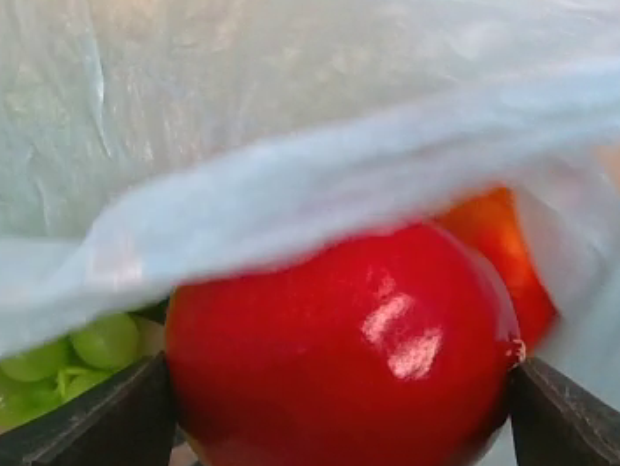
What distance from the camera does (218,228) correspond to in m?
0.129

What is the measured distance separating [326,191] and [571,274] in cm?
9.7

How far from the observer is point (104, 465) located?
107 mm

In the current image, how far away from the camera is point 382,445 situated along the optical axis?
12.2cm

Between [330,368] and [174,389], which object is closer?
[330,368]

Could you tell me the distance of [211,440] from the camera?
136 millimetres

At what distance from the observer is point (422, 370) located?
122 mm

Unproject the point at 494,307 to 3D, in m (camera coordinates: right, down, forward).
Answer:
(0.038, 0.015, 0.136)

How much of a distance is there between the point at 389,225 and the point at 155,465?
0.213 ft

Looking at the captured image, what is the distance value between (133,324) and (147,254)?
0.289 feet

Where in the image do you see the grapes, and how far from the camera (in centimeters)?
(69,365), 20.0 centimeters

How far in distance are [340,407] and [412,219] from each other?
1.62 inches

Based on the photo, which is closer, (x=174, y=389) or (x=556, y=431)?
(x=556, y=431)

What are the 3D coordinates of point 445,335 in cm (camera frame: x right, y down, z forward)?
(2.5, 1.9, 12.5)

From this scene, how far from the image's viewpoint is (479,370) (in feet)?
0.418

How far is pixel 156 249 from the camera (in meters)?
0.129

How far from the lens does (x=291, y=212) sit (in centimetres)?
13.1

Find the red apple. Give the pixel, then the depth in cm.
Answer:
(366,338), 12.2 cm
